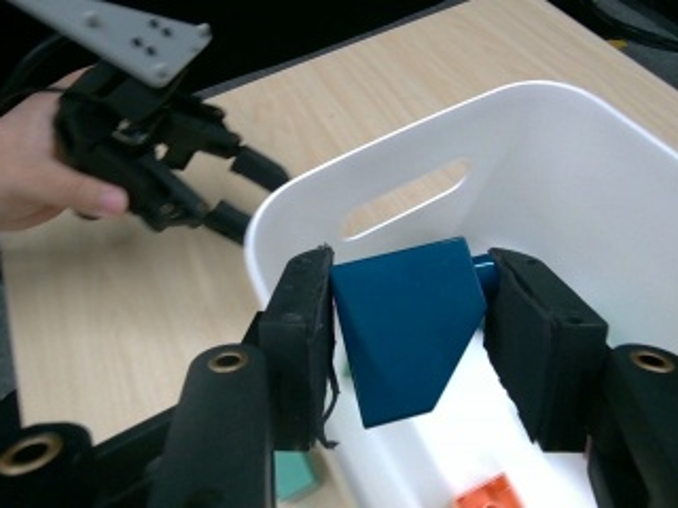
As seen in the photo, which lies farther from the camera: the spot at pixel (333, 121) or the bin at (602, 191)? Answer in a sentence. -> Of the spot at pixel (333, 121) and the bin at (602, 191), the one sitting further away is the spot at pixel (333, 121).
